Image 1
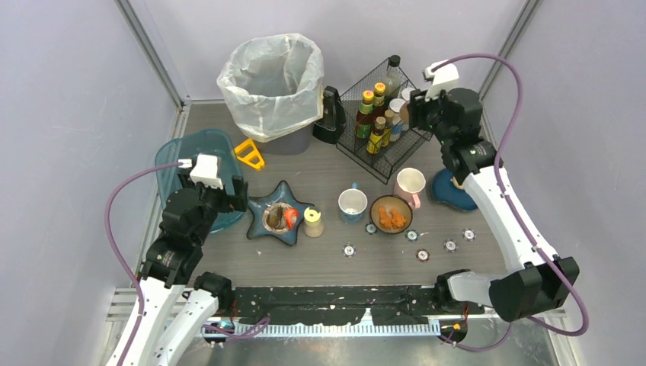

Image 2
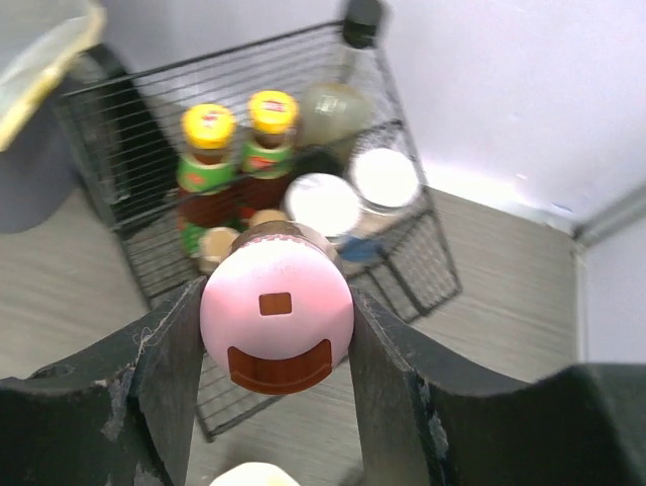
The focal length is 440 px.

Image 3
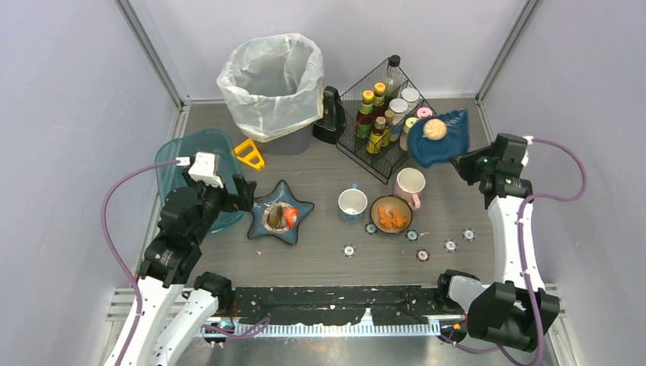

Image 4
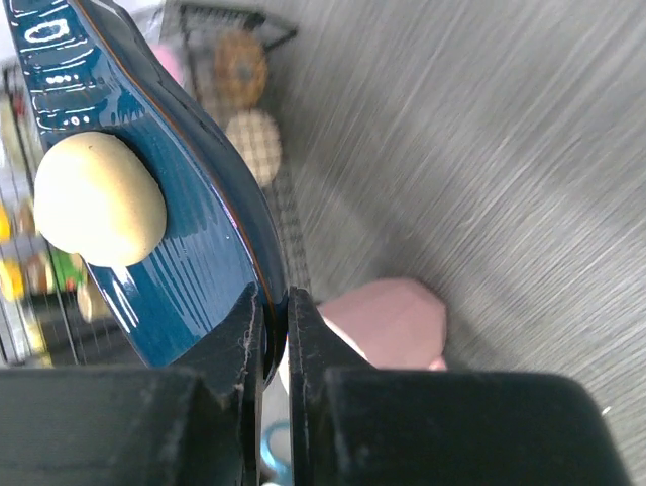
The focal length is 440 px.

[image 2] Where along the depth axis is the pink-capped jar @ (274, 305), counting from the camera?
5.1 inches

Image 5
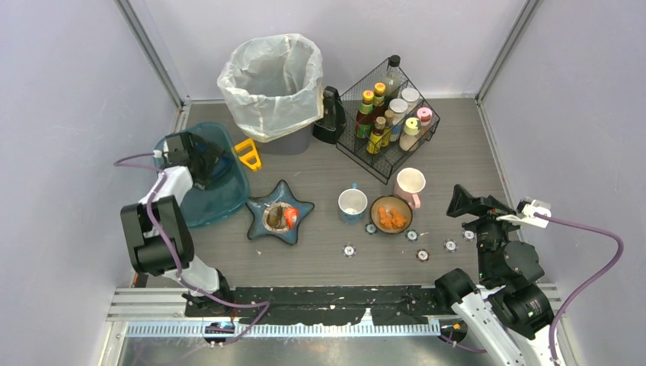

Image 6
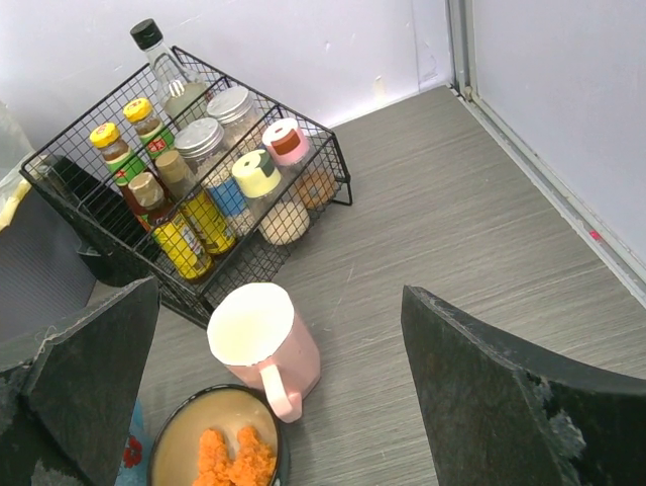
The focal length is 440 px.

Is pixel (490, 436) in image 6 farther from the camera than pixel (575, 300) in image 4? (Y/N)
N

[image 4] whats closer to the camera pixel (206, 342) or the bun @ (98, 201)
Pixel (206, 342)

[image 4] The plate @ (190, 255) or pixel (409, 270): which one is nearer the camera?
The plate @ (190, 255)

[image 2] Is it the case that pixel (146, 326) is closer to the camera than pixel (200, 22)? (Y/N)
Y

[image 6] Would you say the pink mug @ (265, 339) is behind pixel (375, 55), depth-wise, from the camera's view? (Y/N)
N

